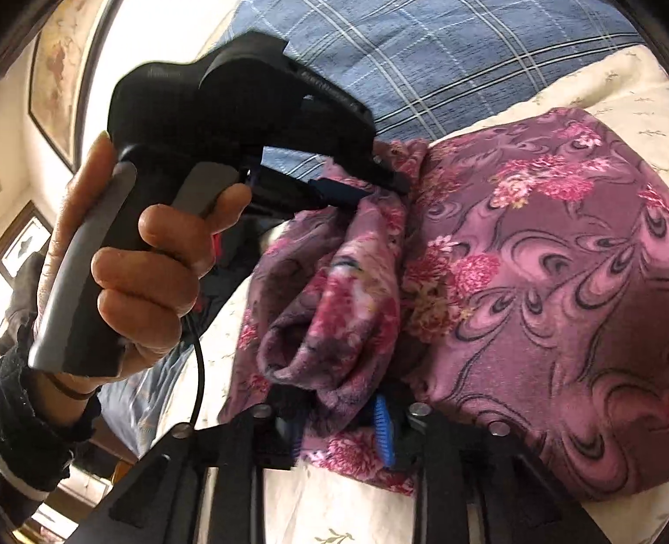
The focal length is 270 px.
**Question:** Which sits in front relative to the camera, the point at <316, 505> or the point at <389, 177>?
(A) the point at <389, 177>
(B) the point at <316, 505>
**Answer:** B

**Question:** the point at <216, 275> vs the point at <188, 181>, which is further away
(A) the point at <216, 275>
(B) the point at <188, 181>
**Answer:** A

**Question:** The point at <296, 482> — depth?
(A) 4.7 in
(B) 2.3 in
**Answer:** A

